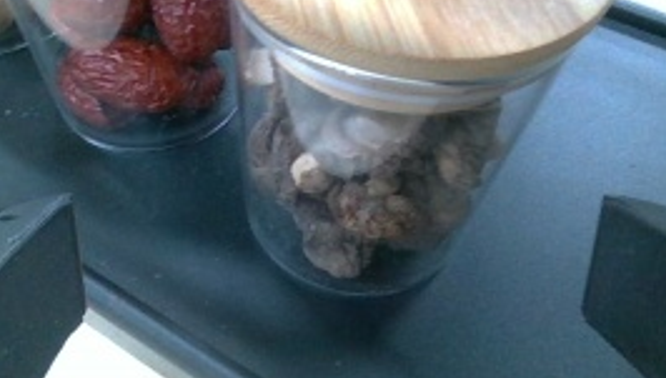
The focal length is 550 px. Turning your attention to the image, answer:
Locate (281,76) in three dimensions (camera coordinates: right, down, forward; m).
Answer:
(-0.009, -0.020, 0.095)

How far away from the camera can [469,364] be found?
0.14 meters

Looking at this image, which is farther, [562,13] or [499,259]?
[499,259]

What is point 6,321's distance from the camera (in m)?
0.07

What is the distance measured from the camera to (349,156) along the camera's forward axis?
0.10 m

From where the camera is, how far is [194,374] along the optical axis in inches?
5.04

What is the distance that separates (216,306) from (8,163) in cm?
8.2

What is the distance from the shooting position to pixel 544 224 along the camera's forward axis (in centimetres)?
16.6

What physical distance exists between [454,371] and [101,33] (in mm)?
125

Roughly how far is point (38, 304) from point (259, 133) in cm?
5.7

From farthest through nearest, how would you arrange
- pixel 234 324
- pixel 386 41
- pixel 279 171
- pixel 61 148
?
pixel 61 148 > pixel 234 324 > pixel 279 171 > pixel 386 41

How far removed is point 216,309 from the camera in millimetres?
141

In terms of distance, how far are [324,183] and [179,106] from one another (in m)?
0.07

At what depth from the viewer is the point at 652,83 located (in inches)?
8.03

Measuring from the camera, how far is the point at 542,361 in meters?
0.14

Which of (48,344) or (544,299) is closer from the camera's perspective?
(48,344)

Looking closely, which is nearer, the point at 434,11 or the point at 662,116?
the point at 434,11

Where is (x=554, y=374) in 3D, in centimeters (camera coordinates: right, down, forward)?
(5.5, 4.6, 14.1)

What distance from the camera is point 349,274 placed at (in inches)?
5.40

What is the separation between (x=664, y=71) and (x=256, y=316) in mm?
174

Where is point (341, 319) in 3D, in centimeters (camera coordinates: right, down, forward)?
(0.2, 3.4, 14.3)

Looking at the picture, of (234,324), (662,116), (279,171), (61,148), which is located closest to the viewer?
(279,171)

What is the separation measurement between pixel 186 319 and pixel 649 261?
0.10m
